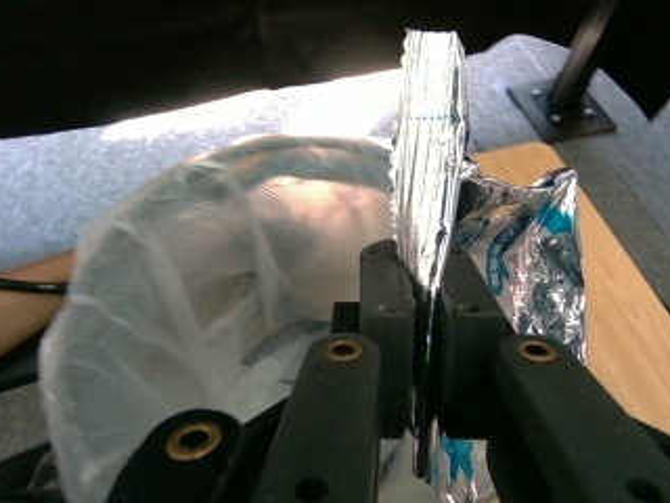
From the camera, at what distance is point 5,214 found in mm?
1409

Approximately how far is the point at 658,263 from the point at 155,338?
4.720 feet

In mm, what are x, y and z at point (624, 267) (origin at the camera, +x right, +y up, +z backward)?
(368, -20, -548)

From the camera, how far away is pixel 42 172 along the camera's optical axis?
1.495 m

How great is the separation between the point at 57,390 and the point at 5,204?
1504 millimetres

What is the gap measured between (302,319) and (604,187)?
1.334 metres

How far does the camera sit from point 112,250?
0.845ft

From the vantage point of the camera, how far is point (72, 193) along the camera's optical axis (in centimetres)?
145.0

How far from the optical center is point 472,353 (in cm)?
7.6

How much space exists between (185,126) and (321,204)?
1419 millimetres

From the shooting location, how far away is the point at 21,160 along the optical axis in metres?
1.524

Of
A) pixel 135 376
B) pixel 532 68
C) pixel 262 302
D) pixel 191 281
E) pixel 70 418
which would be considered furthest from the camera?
pixel 532 68

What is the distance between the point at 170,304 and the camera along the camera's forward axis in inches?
12.07

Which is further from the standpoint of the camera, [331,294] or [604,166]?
[604,166]

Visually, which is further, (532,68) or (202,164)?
(532,68)

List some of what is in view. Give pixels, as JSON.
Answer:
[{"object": "wrapper", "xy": [430, 158]}]

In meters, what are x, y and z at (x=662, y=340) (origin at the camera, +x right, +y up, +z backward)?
(0.381, -0.104, -0.498)

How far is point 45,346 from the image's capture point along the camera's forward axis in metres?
0.229
